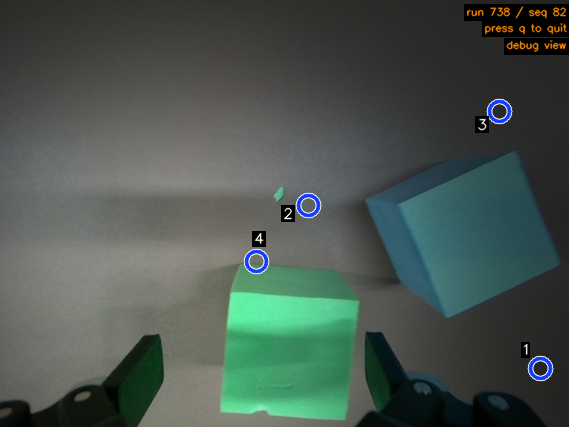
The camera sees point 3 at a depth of 213 mm.
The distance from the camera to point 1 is 227 mm.
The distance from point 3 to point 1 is 171 mm.
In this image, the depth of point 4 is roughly 213 mm.
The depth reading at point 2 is 212 mm.
